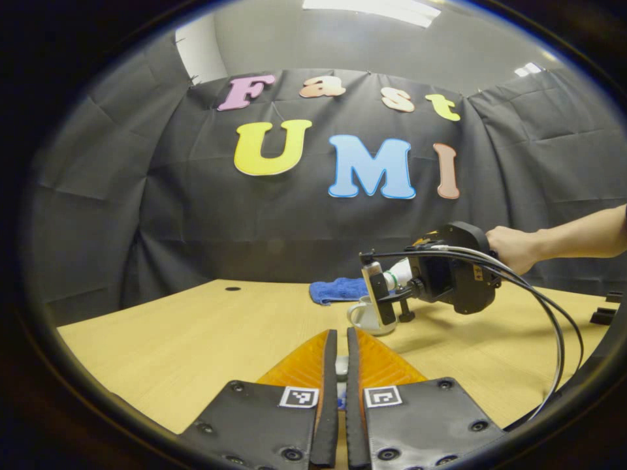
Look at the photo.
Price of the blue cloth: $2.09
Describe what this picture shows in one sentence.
A fisheye view over a light wooden table shows a gripper in front, a hand holding another black device with cables by a white cup and a blue cloth, and colorful letters on a black curtain behind.
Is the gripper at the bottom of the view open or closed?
Nearly closed
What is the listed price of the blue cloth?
$2.09
How far off is the surface at (255, 141) from whoever took this picture? Answer in a sentence.
The depth is 809 millimetres.
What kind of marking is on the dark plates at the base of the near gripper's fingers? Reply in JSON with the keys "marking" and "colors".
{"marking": "square fiducial tags", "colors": ["black", "white"]}
